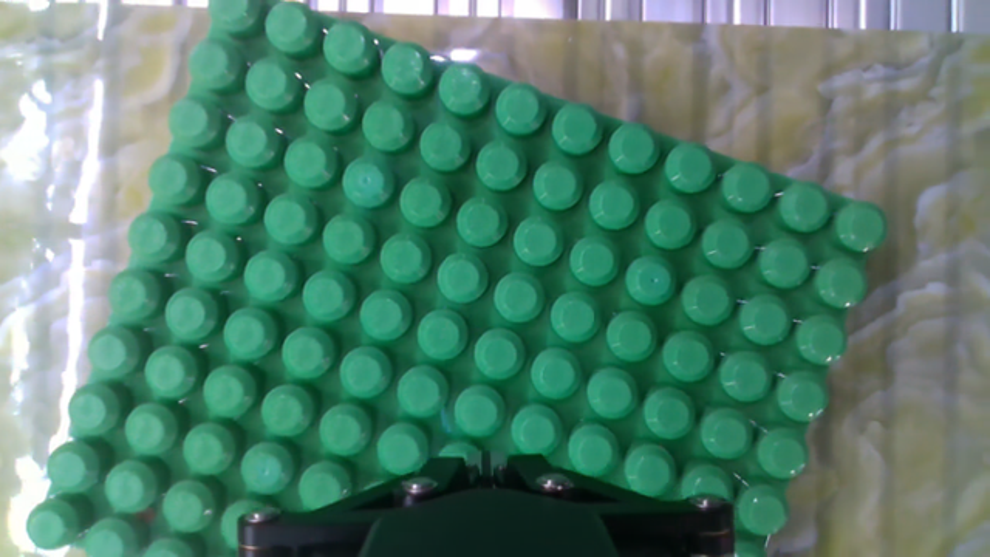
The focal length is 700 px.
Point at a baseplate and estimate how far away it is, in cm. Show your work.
Location: (463, 279)
Opposite edges: (130, 261), (785, 488)
Span in pixels = √((785 - 130)² + (488 - 261)²) = 693 px
True span ≈ 37.0 cm
Distance = focal length · true span / span in pixels = 700 · 37.0 / 693 = 37.4 cm
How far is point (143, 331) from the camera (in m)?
0.373
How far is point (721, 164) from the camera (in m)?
0.379
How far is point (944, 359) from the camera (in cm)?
43.9
